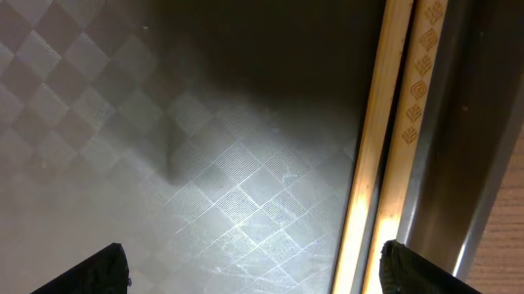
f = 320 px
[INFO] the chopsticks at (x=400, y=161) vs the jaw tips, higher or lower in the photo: Higher
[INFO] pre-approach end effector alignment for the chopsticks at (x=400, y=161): Right 5.1 centimeters, then up 2.5 centimeters
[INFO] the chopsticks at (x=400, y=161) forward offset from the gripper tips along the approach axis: 2.3 centimeters
